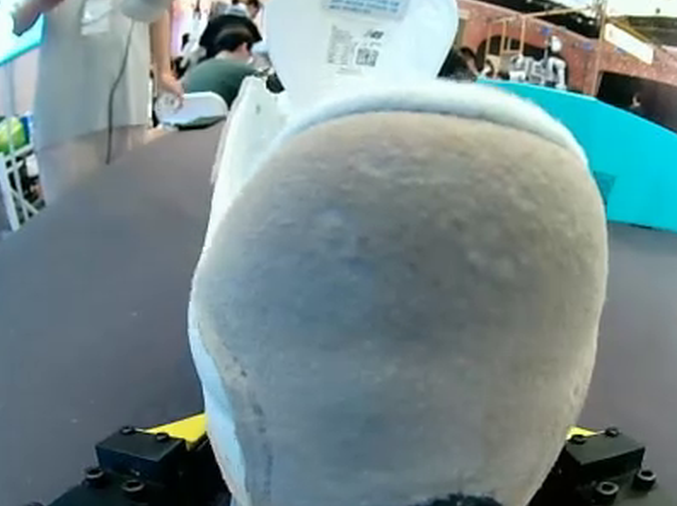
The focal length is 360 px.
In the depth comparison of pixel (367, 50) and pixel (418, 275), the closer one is pixel (418, 275).
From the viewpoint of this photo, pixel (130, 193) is 37.0 cm away.
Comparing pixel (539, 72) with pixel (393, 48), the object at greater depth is pixel (539, 72).
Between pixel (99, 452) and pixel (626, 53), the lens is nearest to pixel (99, 452).
